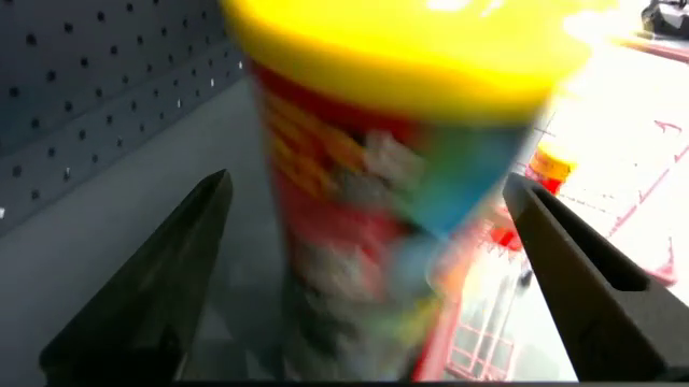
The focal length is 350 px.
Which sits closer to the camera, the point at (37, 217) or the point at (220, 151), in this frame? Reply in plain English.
Looking at the point at (37, 217) and the point at (220, 151), what sits nearer the lens is the point at (37, 217).

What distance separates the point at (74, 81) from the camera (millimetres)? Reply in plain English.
Looking through the camera, the point at (74, 81) is about 251 mm away.

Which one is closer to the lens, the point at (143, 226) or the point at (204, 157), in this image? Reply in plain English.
Between the point at (143, 226) and the point at (204, 157), the one more in the foreground is the point at (143, 226).

